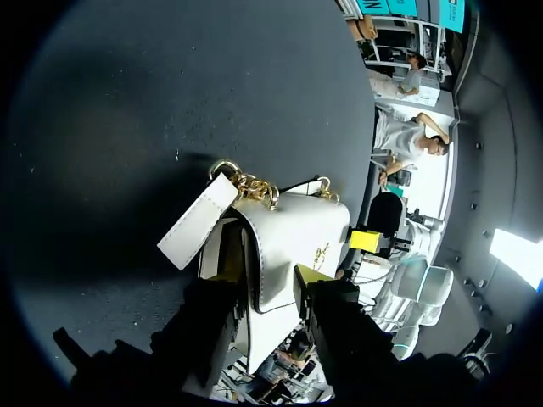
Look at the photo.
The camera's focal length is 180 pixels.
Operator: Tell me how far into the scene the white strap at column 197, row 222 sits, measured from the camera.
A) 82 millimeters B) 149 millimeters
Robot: A) 82 millimeters
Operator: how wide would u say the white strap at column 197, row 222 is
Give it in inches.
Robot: 0.6 inches
